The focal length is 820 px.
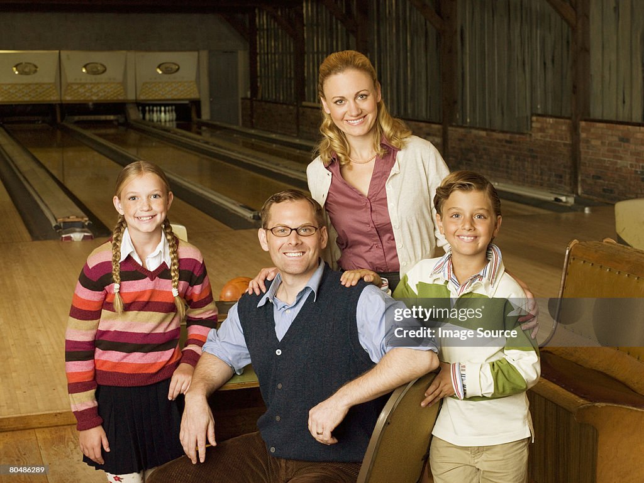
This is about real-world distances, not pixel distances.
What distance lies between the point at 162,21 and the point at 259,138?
155 inches

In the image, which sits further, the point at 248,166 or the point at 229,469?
the point at 248,166

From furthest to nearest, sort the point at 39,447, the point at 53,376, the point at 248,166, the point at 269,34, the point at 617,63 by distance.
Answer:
the point at 269,34
the point at 248,166
the point at 617,63
the point at 53,376
the point at 39,447

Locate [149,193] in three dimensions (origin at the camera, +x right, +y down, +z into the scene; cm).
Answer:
(-41, -12, 195)

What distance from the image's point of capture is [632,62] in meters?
6.93

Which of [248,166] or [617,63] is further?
[248,166]

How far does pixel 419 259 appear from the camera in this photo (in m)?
2.24

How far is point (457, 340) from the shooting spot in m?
1.74

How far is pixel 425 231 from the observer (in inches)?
89.3

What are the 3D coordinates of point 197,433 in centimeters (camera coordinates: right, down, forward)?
(-28, 43, 184)

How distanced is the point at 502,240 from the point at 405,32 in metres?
5.48

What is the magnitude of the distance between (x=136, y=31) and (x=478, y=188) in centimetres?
1422

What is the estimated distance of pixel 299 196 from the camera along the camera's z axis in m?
1.87

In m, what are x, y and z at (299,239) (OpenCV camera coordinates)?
(-0.05, 0.00, 1.84)

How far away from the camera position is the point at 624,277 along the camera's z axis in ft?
7.69

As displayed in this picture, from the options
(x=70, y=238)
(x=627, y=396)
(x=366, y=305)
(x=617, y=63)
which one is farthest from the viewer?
(x=617, y=63)

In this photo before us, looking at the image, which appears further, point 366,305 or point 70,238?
point 70,238

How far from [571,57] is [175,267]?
6.34 metres

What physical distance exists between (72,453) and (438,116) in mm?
7982

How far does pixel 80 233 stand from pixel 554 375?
171 inches

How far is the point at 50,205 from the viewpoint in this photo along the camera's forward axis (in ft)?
22.8

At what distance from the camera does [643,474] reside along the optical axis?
6.49ft

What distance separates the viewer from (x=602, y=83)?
732cm
